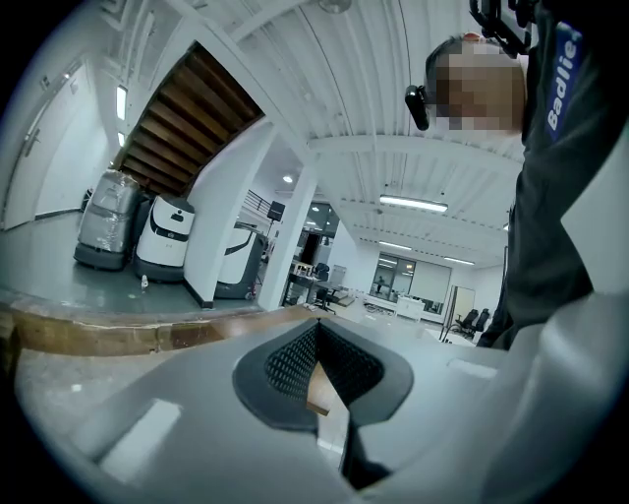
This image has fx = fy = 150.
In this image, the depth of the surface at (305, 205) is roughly 220.6 cm.
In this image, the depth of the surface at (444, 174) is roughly 166.6 cm.
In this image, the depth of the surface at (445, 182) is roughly 179.3 cm.
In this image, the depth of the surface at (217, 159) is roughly 200.2 cm.
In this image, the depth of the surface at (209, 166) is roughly 207.2 cm.
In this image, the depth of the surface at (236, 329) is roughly 58.7 cm.
